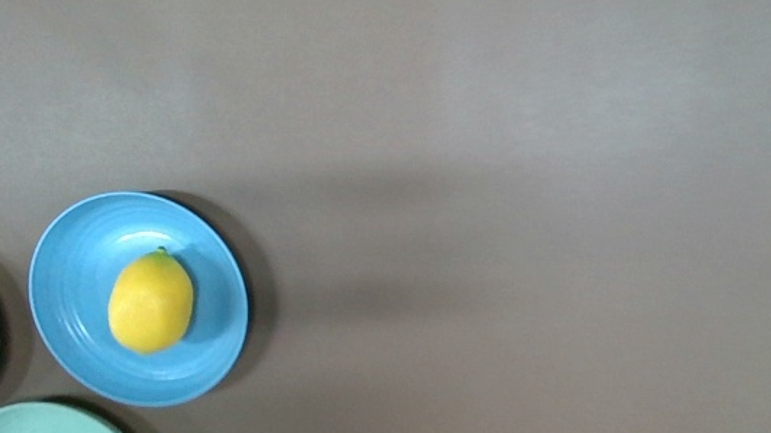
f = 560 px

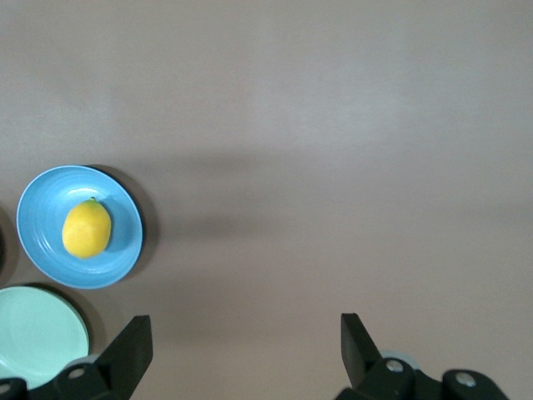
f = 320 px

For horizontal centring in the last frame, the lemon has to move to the right.
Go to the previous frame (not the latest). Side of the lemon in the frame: left.
